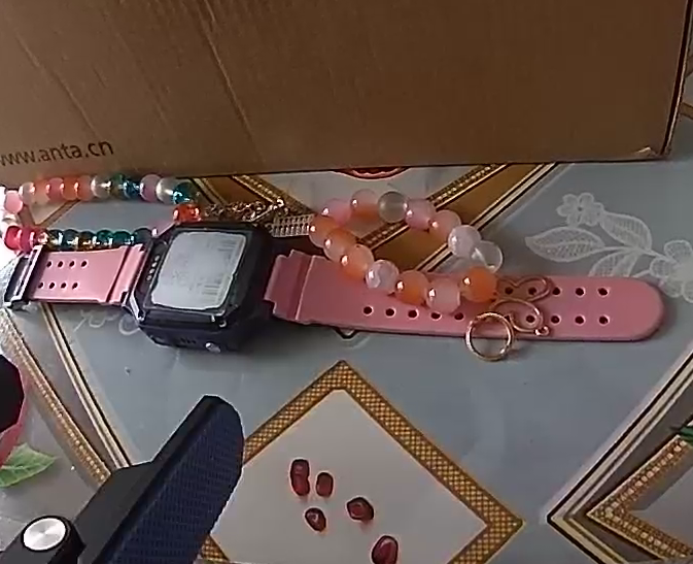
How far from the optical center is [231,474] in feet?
0.375

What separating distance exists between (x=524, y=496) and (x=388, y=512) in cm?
3.4

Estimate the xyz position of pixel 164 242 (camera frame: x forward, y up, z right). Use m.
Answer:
(0.203, 0.012, -0.061)

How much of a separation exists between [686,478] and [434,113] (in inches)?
5.07

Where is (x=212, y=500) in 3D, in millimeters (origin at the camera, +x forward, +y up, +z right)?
(106, -38, -25)

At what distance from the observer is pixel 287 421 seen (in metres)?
0.173

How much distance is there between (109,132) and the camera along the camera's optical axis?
0.226m

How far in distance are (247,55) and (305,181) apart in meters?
0.055

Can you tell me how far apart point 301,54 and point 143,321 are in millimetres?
93

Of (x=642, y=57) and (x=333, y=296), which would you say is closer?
(x=642, y=57)

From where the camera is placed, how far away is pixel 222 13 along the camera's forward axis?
170mm

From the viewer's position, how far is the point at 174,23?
6.90 inches

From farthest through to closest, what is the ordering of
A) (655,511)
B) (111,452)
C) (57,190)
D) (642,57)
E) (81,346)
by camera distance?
1. (57,190)
2. (81,346)
3. (111,452)
4. (642,57)
5. (655,511)

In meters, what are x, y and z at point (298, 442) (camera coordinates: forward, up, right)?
(0.169, -0.043, -0.014)

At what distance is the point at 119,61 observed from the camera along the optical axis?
192 mm

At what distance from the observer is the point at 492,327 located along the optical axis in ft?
0.559

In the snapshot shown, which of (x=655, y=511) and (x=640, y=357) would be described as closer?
(x=655, y=511)

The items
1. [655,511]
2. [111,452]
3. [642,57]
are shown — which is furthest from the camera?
[111,452]

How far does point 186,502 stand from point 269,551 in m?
0.067

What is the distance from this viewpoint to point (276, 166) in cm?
22.6

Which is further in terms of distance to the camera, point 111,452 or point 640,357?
point 111,452

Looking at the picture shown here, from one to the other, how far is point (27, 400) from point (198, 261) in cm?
8.4

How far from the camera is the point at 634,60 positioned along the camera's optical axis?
6.15 inches
